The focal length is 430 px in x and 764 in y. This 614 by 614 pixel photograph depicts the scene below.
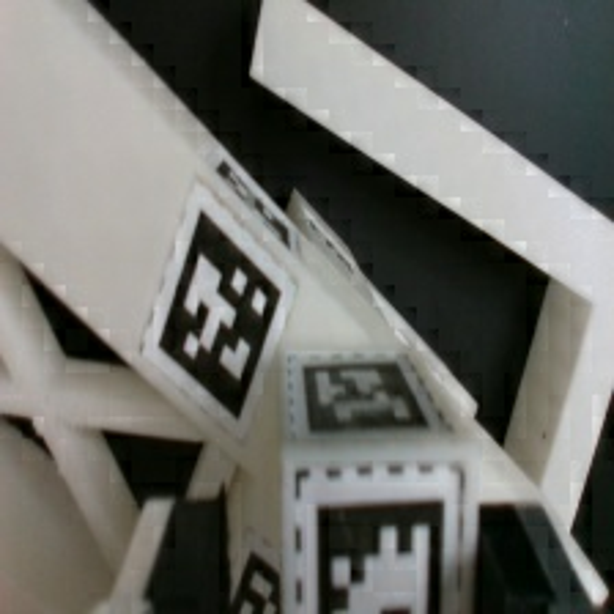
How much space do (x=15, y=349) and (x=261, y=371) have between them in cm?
6.0

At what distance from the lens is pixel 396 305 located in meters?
0.21

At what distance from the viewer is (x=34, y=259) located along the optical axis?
9.3 cm

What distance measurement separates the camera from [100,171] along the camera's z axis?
91mm

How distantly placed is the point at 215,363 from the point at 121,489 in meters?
0.04

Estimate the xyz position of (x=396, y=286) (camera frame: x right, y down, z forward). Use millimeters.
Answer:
(41, -4, 207)

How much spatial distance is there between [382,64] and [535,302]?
0.367 feet

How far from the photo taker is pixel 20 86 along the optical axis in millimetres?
87

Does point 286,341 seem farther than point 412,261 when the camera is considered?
No

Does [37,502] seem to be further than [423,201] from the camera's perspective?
No

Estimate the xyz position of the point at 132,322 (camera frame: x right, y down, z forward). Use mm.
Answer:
(-40, 2, 97)

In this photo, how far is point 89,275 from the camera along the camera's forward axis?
9.4 centimetres

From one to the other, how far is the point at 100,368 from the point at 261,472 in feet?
0.15

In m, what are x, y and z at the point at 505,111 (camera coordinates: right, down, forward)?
(0.090, -0.050, 0.201)

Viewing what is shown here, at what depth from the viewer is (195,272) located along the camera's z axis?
9.6cm

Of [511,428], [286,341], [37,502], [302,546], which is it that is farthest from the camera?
[511,428]

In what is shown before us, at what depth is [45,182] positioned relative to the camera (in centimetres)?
9.1

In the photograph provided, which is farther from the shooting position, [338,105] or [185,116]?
[338,105]

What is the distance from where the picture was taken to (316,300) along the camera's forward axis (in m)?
0.10

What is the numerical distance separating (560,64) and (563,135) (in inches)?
0.73

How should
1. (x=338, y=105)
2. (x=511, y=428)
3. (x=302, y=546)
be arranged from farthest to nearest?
1. (x=511, y=428)
2. (x=338, y=105)
3. (x=302, y=546)

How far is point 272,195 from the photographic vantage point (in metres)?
0.20
